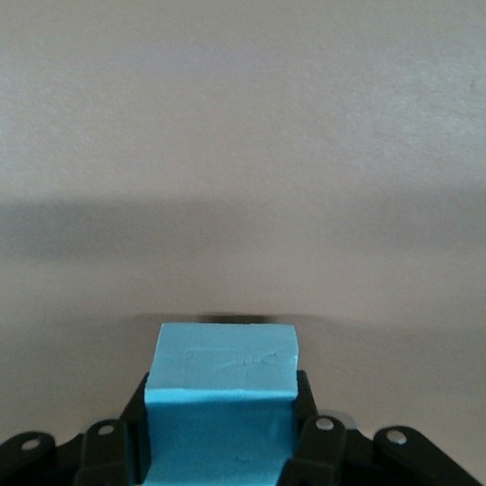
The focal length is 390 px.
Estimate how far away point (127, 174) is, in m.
0.194
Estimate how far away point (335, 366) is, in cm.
21.1
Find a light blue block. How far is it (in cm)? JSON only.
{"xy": [221, 387], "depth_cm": 12.8}
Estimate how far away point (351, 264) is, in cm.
20.1
